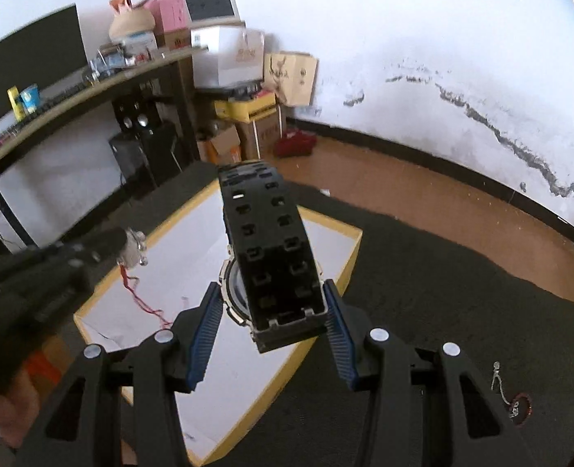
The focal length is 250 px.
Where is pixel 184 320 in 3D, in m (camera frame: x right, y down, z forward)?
(-0.037, 0.032, 0.083)

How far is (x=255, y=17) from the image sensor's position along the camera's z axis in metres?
1.216

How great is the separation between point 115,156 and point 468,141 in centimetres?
197.5

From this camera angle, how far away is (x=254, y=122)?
4.198 feet

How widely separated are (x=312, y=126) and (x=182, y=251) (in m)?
1.531

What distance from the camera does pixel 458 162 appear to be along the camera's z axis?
1226 mm

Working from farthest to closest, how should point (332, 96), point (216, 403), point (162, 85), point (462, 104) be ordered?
point (332, 96), point (162, 85), point (462, 104), point (216, 403)

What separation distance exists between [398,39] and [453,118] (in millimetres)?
533

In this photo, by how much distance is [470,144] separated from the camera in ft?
3.639

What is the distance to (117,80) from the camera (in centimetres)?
53.1

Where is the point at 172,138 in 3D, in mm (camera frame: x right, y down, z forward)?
(-524, -439, 1016)

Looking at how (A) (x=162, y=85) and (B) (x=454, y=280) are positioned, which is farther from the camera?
(A) (x=162, y=85)

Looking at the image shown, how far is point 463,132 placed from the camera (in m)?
1.097

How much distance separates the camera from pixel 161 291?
355 mm

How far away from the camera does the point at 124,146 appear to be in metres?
0.956

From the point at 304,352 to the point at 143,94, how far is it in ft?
3.679

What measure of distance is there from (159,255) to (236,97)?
1.049 m

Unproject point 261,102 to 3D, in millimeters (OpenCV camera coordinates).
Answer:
(-132, -701, 1212)

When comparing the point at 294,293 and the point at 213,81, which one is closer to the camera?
the point at 294,293

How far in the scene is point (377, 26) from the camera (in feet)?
3.137

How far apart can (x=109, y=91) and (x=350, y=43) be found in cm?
126.6

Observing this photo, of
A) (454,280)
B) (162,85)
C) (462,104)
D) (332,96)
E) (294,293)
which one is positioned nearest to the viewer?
(294,293)

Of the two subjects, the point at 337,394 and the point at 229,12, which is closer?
the point at 337,394
